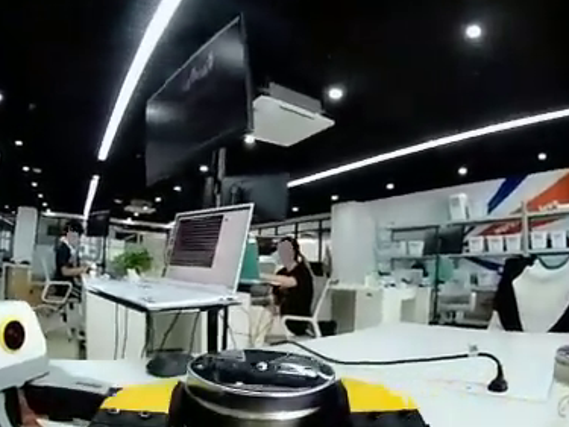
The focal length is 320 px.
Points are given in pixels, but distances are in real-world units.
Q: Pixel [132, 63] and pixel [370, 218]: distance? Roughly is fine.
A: That's roughly 465 centimeters.
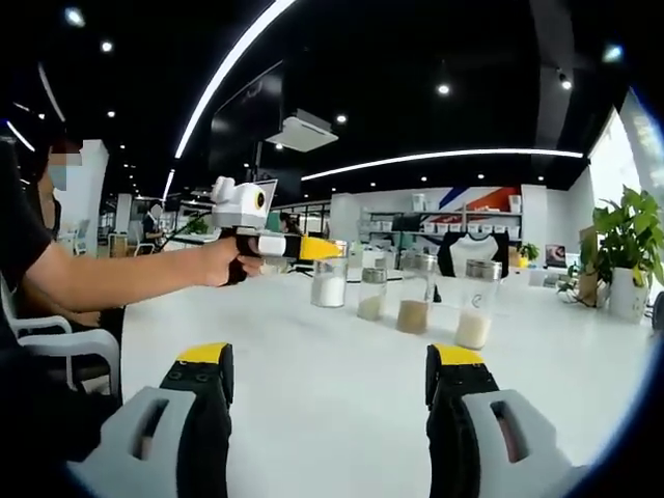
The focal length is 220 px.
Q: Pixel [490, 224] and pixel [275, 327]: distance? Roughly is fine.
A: That's roughly 504 centimeters.
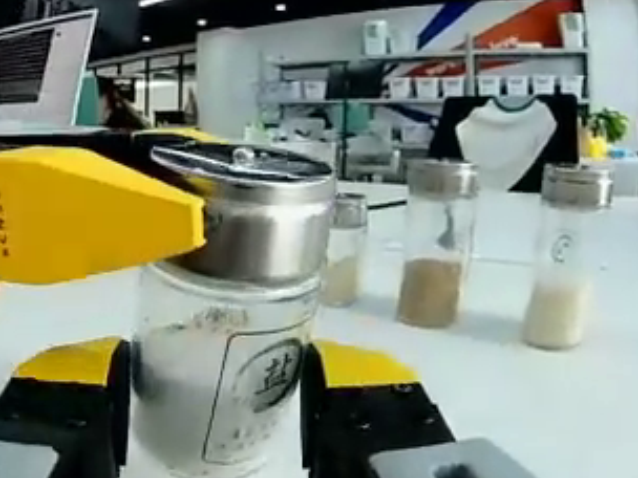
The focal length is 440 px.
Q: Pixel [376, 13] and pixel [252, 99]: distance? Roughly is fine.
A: That's roughly 198 centimeters.
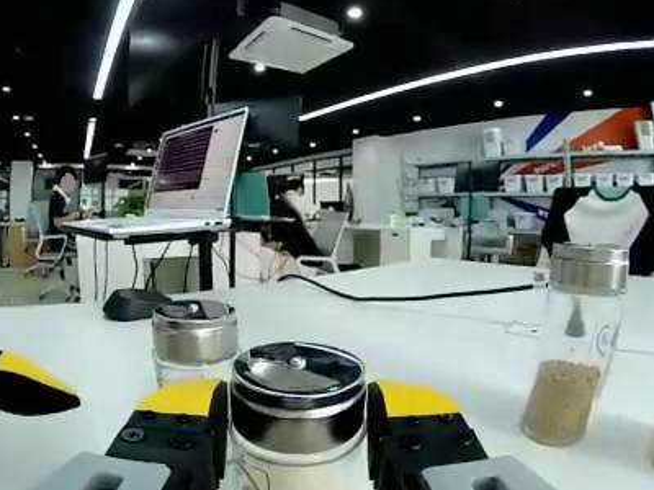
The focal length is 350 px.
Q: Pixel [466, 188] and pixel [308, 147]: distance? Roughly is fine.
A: That's roughly 283 centimeters.
